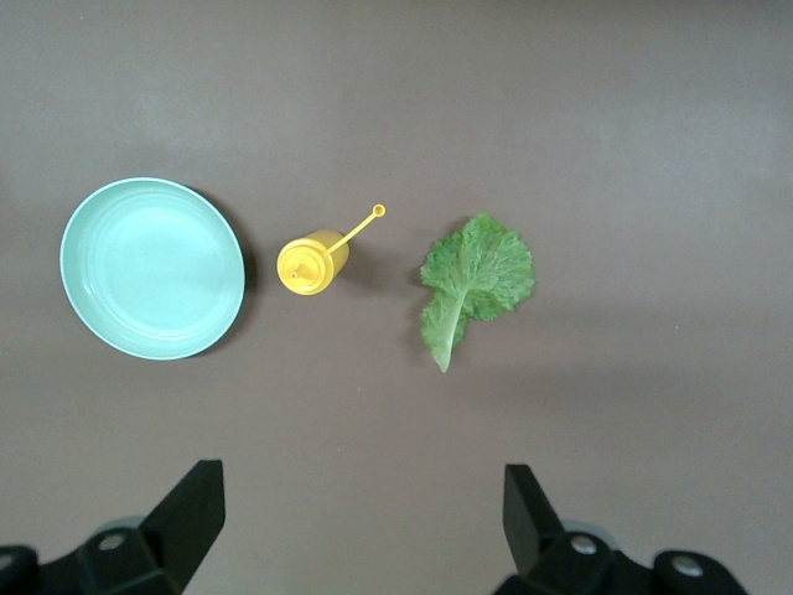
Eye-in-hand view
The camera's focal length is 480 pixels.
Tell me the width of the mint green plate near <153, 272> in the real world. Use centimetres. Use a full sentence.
The real width of the mint green plate near <153, 272> is roughly 20.0 centimetres.

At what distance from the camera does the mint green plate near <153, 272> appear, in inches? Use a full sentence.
The z-distance from the camera to the mint green plate near <153, 272> is 21.1 inches.

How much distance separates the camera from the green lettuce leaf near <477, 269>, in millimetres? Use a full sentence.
The estimated depth of the green lettuce leaf near <477, 269> from the camera is 523 millimetres.

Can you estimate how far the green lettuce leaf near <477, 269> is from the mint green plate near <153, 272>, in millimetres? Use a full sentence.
As the crow flies, the mint green plate near <153, 272> to the green lettuce leaf near <477, 269> is 362 millimetres.

